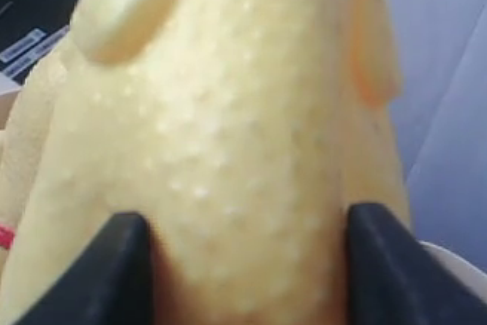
quick one: wrist camera frame, up or down for the fingers to point at the whole rubber chicken
Reply in plain English.
=> Move the hand up.
Depth of the whole rubber chicken from the viewer? Answer in cm. Reply in plain English.
=> About 11.3 centimeters from the camera.
Determine the left-right offset of the whole rubber chicken from the fingertips. Answer in cm. Reply in plain English.
=> That's 0.6 centimeters to the left.
